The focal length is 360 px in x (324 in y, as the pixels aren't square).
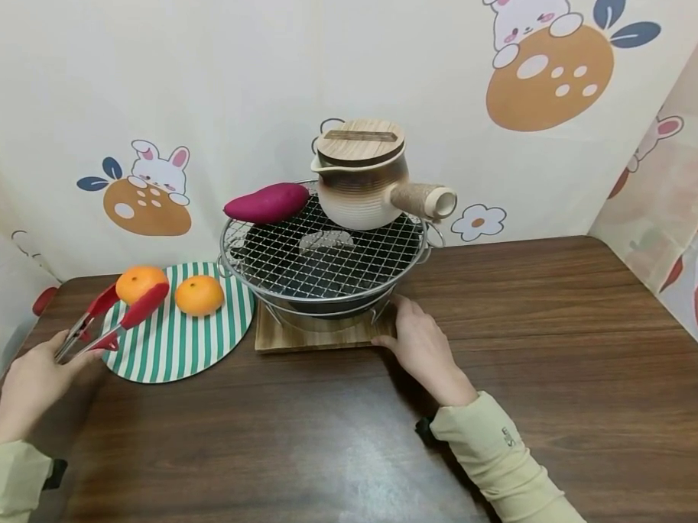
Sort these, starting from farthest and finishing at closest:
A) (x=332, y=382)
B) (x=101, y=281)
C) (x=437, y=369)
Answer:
(x=101, y=281)
(x=332, y=382)
(x=437, y=369)

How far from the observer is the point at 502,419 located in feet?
1.210

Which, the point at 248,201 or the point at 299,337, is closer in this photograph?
the point at 248,201

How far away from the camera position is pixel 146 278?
1.669ft

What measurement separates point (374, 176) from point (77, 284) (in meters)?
0.607

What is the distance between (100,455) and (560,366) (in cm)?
60.5

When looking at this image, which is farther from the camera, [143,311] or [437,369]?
[143,311]

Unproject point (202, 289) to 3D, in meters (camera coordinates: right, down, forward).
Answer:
(-0.230, 0.049, 0.536)

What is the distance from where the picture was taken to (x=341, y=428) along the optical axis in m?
0.447

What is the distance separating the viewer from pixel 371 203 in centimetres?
41.3

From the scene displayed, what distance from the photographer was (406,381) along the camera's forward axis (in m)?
0.494

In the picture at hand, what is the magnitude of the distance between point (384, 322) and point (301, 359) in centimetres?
13.4

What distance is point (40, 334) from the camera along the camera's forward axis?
1.765 ft

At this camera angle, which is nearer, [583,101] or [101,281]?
[583,101]

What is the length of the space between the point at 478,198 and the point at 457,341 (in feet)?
0.845

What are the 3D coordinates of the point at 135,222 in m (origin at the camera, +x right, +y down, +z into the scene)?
(-0.342, -0.070, 0.537)

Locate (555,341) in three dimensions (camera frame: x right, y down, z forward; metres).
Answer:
(0.287, 0.124, 0.532)

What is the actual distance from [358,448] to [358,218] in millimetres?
306

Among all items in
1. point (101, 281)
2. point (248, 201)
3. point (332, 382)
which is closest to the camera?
point (248, 201)

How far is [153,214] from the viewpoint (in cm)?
52.8

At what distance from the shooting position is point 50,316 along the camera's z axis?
0.574 meters

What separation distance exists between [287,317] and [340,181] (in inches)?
9.64

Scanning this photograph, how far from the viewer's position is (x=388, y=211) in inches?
16.50
